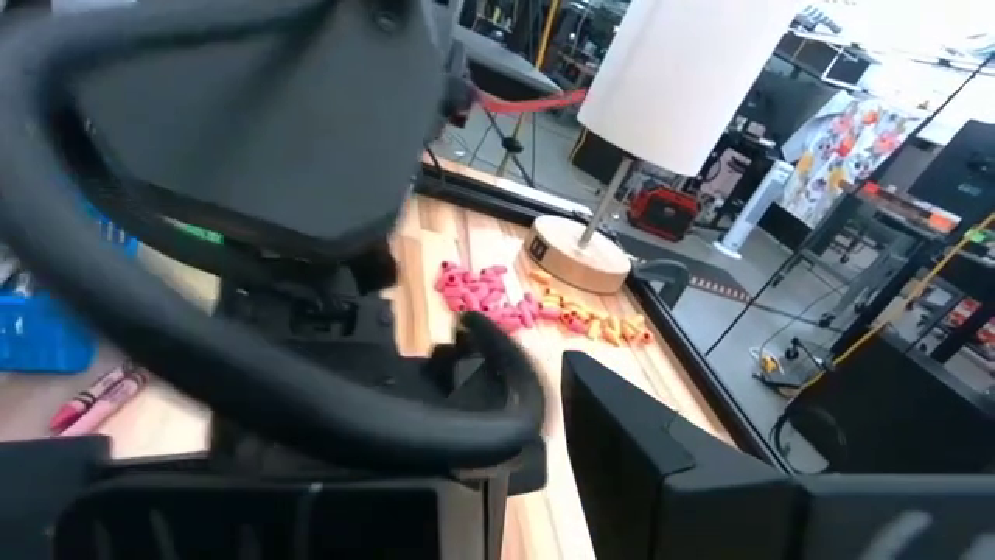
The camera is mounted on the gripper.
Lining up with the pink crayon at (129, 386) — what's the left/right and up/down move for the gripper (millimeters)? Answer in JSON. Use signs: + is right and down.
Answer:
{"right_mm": -206, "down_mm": 90}
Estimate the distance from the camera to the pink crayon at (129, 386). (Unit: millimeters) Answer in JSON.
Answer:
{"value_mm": 267}
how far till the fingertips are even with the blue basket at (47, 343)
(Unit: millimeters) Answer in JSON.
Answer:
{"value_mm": 131}
